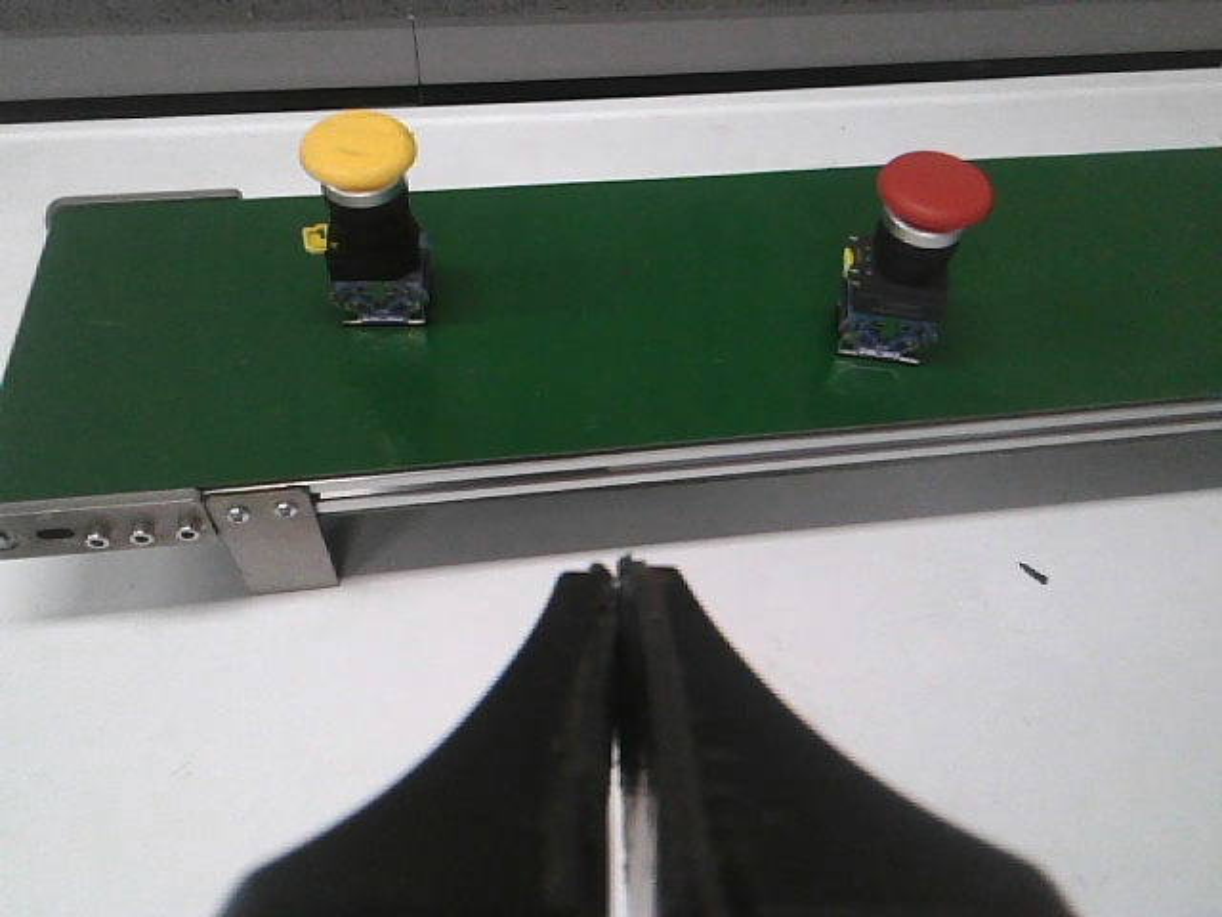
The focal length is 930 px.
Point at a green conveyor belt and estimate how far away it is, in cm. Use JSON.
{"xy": [617, 314], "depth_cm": 37.9}
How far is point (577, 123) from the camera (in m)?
0.57
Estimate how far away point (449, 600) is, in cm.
37.3
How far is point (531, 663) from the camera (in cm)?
9.3
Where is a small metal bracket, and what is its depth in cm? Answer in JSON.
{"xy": [270, 530], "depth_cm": 33.5}
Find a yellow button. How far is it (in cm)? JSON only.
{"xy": [358, 151], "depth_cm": 32.1}
